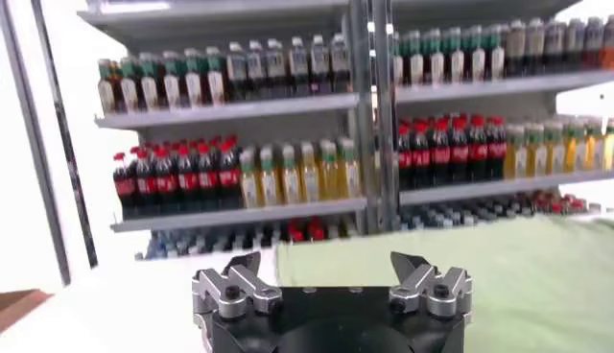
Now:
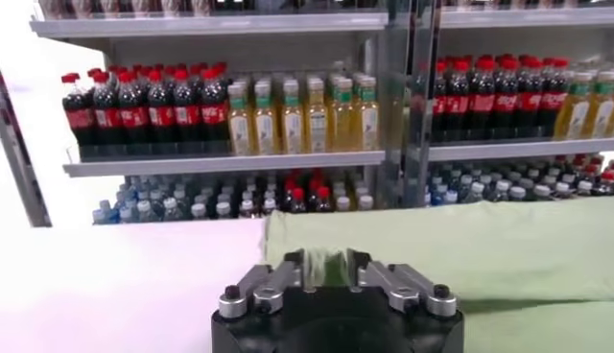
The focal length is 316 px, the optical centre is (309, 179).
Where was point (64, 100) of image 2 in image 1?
[114, 173]
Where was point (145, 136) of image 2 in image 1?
[175, 198]
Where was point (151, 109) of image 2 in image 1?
[180, 176]
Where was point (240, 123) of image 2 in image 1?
[249, 183]
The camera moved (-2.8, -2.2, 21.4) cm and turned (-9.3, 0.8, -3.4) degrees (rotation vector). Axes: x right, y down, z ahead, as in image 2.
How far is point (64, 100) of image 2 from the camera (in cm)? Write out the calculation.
In image 1: (114, 173)
Lens distortion: small
With the camera's turn undone = (114, 173) rotated by (9.3, -0.8, 3.4) degrees = (106, 109)
Parallax in x = 106 - 64 = 42 px
Pixels from centre = 106 - 309 = -203 px
Depth = (focal length * move right - pixels from centre * move ahead) / parallax = (316 * (-2.8) - (-203) * 21.4) / 42 = (-884.8 - (-4344.2)) / 42 = 3459.4 / 42 = 82.4 cm
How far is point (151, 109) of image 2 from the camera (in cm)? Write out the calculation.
In image 1: (180, 176)
Lens distortion: small
With the camera's turn undone = (180, 176) rotated by (9.3, -0.8, 3.4) degrees = (175, 116)
Parallax in x = 175 - 151 = 24 px
Pixels from centre = 175 - 309 = -134 px
Depth = (focal length * move right - pixels from centre * move ahead) / parallax = (316 * (-2.8) - (-134) * 21.4) / 24 = (-884.8 - (-2867.6)) / 24 = 1982.8 / 24 = 82.6 cm
